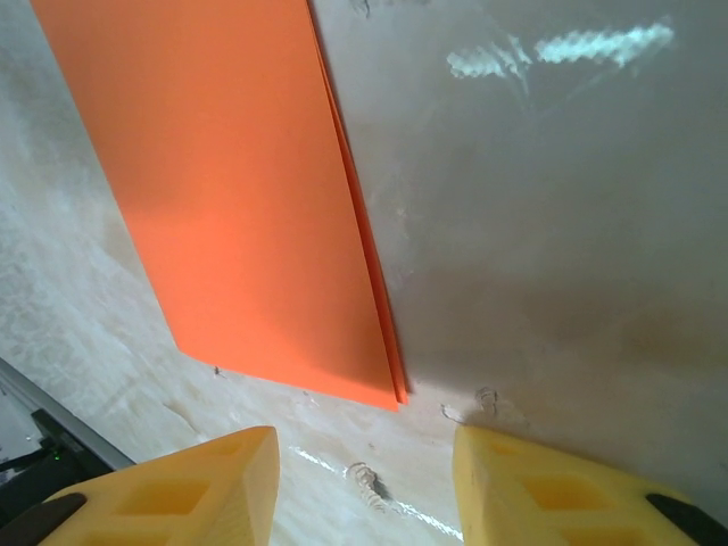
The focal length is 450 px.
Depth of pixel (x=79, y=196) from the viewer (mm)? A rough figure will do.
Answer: Approximately 161 mm.
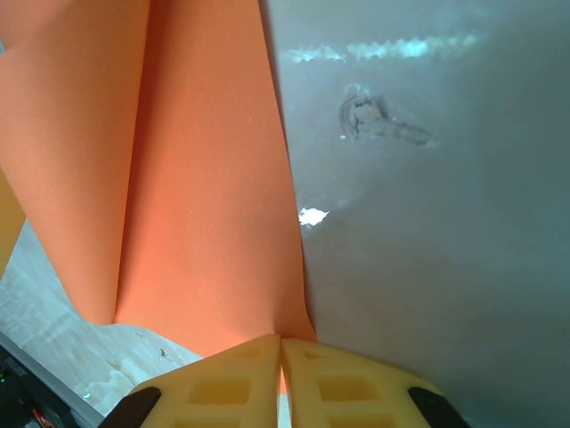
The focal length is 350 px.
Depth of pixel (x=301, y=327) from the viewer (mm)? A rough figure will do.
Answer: Approximately 81 mm.
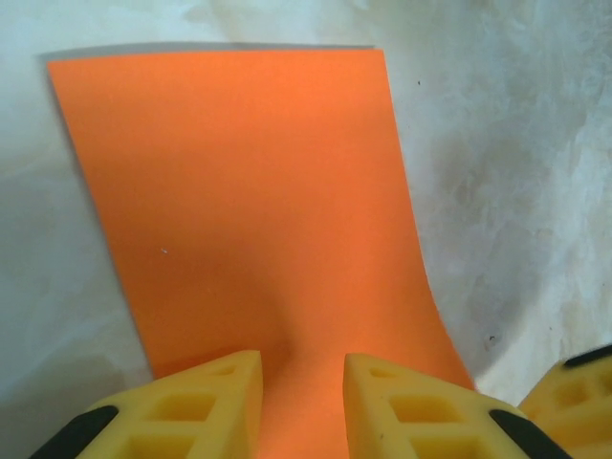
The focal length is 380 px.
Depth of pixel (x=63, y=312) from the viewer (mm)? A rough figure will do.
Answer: Approximately 72 mm.
